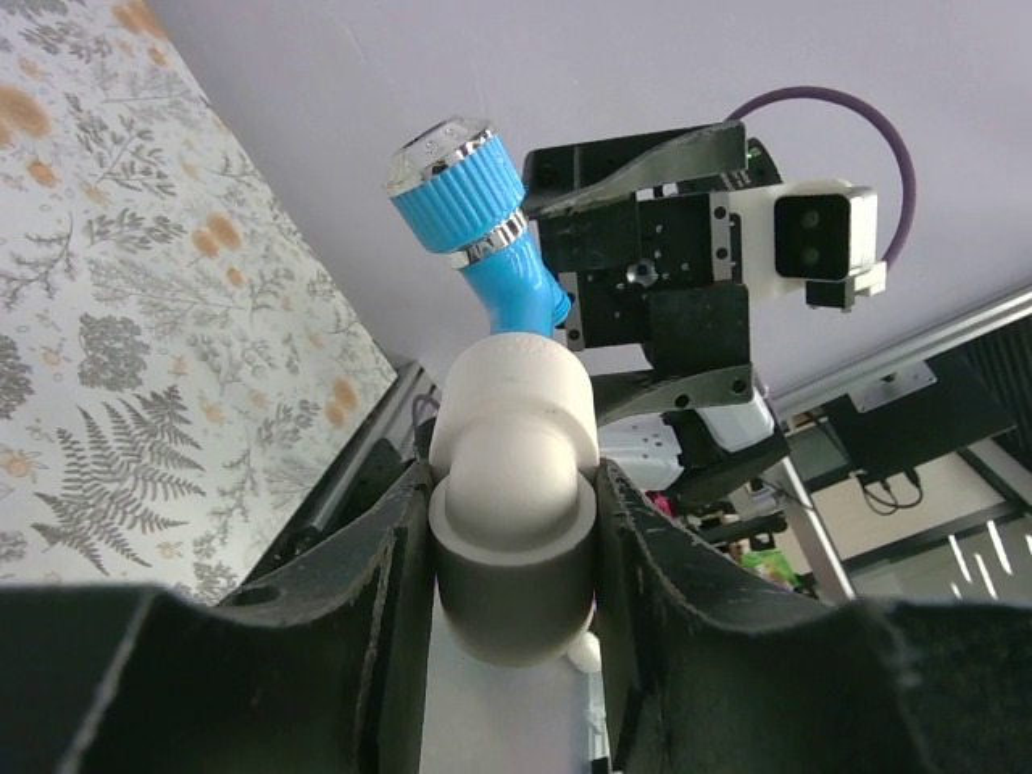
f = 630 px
the white elbow fitting how wide Answer: 3.2 cm.
I'm curious how long the white elbow fitting is. Answer: 7.1 cm.
Let me know the depth of the white elbow fitting. Answer: 12.1 cm.
